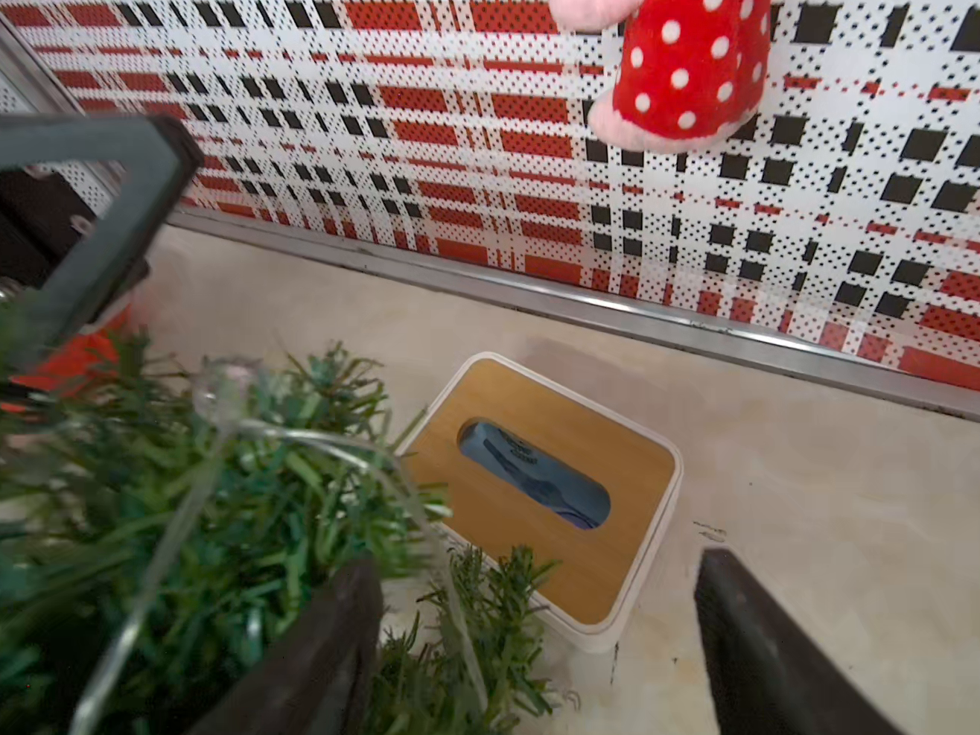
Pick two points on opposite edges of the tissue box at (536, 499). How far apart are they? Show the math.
Actual size ≈ 18.1 cm
Opposite edges: (412, 435), (652, 558)
Size in pixels = sqrt((652 - 412)^2 + (558 - 435)^2) = 270 px
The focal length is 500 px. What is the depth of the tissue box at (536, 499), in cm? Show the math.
Distance from the camera = focal length * actual size / size in pixels = 500 * 18.1 / 270 = 33.5 cm
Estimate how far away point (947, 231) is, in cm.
35.2
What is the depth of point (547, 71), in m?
0.385
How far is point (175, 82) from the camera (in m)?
0.554
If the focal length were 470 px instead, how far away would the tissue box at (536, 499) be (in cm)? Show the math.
Distance from the camera = focal length * actual size / size in pixels = 470 * 18.1 / 270 = 31.5 cm
